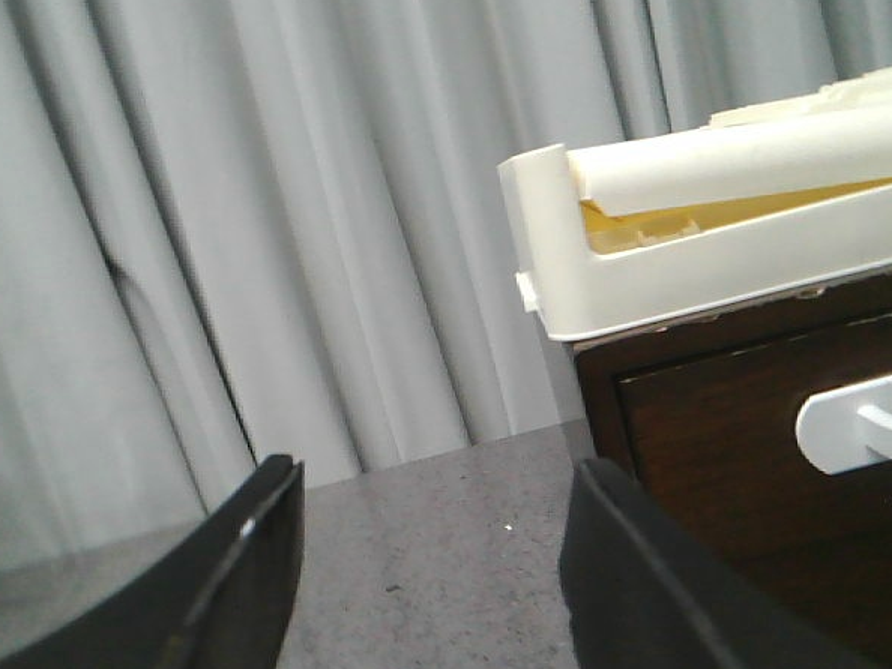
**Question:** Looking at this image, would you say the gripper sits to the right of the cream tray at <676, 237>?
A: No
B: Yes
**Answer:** A

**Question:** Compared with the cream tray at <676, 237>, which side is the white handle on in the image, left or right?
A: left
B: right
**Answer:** B

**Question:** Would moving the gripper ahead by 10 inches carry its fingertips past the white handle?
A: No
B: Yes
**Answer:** B

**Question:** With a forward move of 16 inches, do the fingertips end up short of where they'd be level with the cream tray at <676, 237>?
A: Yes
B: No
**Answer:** B

